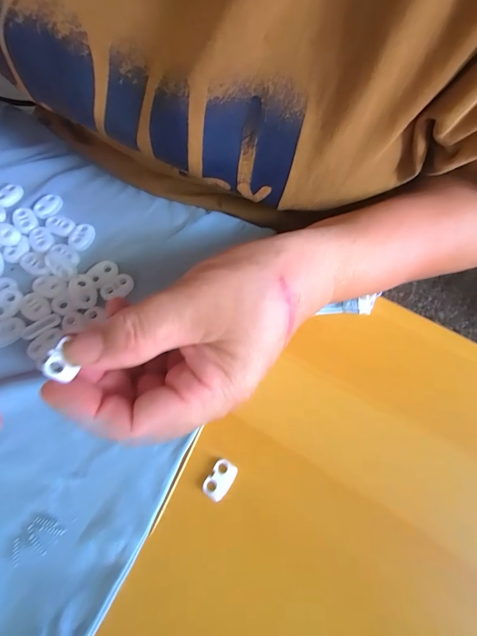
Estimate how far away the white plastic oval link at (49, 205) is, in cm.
22.7
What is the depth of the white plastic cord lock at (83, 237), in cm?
21.7
